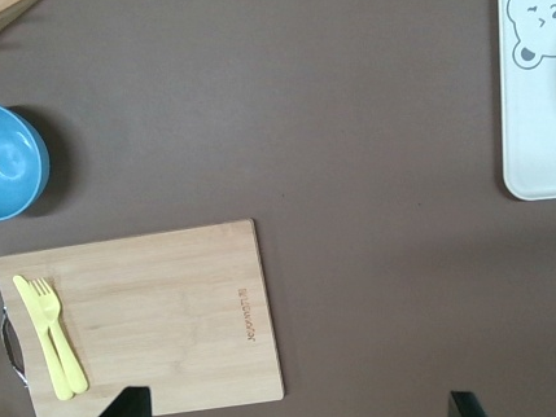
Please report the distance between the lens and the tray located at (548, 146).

Roughly 57.5 centimeters.

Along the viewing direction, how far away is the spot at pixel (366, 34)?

58.5 centimeters or so.

